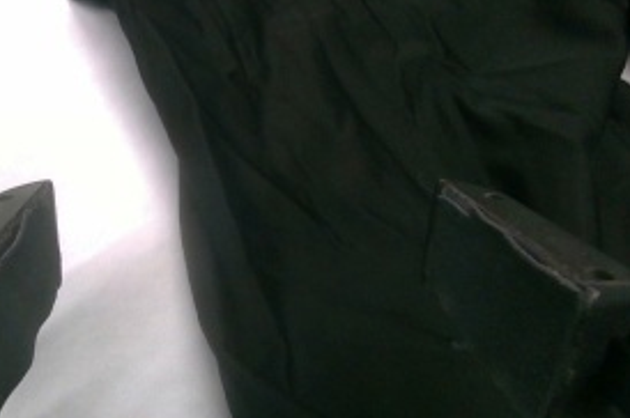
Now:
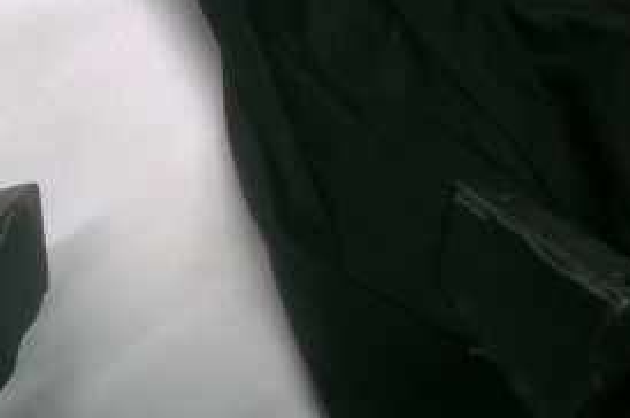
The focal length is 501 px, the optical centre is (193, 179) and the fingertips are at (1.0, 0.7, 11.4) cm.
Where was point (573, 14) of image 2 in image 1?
[515, 111]
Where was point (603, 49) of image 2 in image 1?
[543, 148]
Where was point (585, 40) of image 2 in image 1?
[526, 137]
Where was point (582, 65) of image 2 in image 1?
[525, 162]
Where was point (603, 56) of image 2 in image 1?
[543, 155]
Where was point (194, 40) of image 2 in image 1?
[150, 138]
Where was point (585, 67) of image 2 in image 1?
[527, 164]
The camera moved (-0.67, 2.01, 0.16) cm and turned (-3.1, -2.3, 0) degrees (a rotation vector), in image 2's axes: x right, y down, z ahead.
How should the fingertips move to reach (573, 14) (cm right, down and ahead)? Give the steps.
Match in image 1: (515, 111)
Lens distortion: small
Corrected for the turn = (515, 111) rotated by (3.1, 2.3, 0) degrees = (547, 81)
Disparity in y = 81 - 14 = 67 px
Pixels from centre = 81 - 179 = -98 px
Depth = (focal length * move down - pixels from centre * move ahead) / disparity = (501 * 2.01 - (-98) * 0.16) / 67 = (1007.01 - (-15.68)) / 67 = 1022.69 / 67 = 15.3 cm
Right of the camera = (x - centre x) * depth / focal length = (573 - 193) * 15.3 / 501 = 11.6 cm
Down from the camera = (y - centre y) * depth / focal length = (14 - 179) * 15.3 / 501 = -5.0 cm
From the fingertips = (right, down, depth) - fingertips = (11.6, -5.0, 15.3) - (1.0, 0.7, 11.4) = (10.6, -5.7, 3.9) cm
Between the fingers? no
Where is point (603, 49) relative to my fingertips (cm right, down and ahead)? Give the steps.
Match in image 1: (543, 148)
Lens distortion: small
Corrected for the turn = (543, 148) rotated by (3.1, 2.3, 0) degrees = (576, 119)
Disparity in y = 119 - 49 = 70 px
Pixels from centre = 119 - 179 = -60 px
Depth = (focal length * move down - pixels from centre * move ahead) / disparity = (501 * 2.01 - (-60) * 0.16) / 70 = (1007.01 - (-9.6)) / 70 = 1016.61 / 70 = 14.5 cm
Right of the camera ≈ 12.0 cm
Down from the camera ≈ -3.8 cm
From the fingertips = (right, down, depth) - fingertips = (12.0, -3.8, 14.5) - (1.0, 0.7, 11.4) = (11.0, -4.5, 3.1) cm
Between the fingers? no
